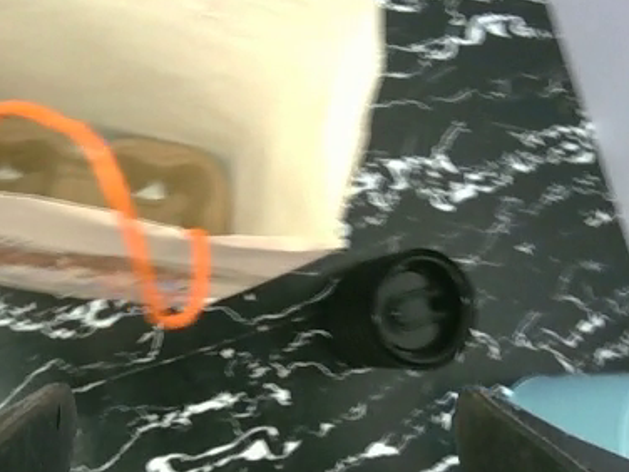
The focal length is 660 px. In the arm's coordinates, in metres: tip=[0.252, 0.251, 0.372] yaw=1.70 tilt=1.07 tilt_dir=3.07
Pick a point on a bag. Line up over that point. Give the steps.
Bag: pixel (94, 22)
Spot straight below the gripper: (103, 413)
Error right in the picture ~ -0.030 m
Error up in the picture ~ 0.197 m
Picture right, in the arm's axes = (cos(yaw), sin(yaw)) = (cos(1.70), sin(1.70)) = (-0.129, 0.992)
Picture up, in the arm's axes = (-sin(yaw), cos(yaw)) = (-0.992, -0.129)
Move = error right * picture right + error up * picture up = -0.030 * (-0.129, 0.992) + 0.197 * (-0.992, -0.129) = (-0.192, -0.055) m
Target = tip + move = (0.252, 0.251) + (-0.192, -0.055) = (0.060, 0.196) m
Length of the move = sqrt((-0.192)**2 + (-0.055)**2) = 0.200 m
Lined up already (within 0.02 m)? 0.200 >= 0.02, so no
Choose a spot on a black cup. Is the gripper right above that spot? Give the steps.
Black cup: pixel (400, 307)
Spot straight below the gripper: (103, 413)
Error right in the picture ~ 0.208 m
Error up in the picture ~ 0.077 m
Picture right, in the arm's axes = (cos(yaw), sin(yaw)) = (cos(1.70), sin(1.70)) = (-0.129, 0.992)
Picture up, in the arm's axes = (-sin(yaw), cos(yaw)) = (-0.992, -0.129)
Move = error right * picture right + error up * picture up = 0.208 * (-0.129, 0.992) + 0.077 * (-0.992, -0.129) = (-0.103, 0.196) m
Target = tip + move = (0.252, 0.251) + (-0.103, 0.196) = (0.149, 0.447) m
Length of the move = sqrt((-0.103)**2 + 0.196**2) = 0.221 m
Lined up (within 0.02 m)? 0.221 >= 0.02, so no
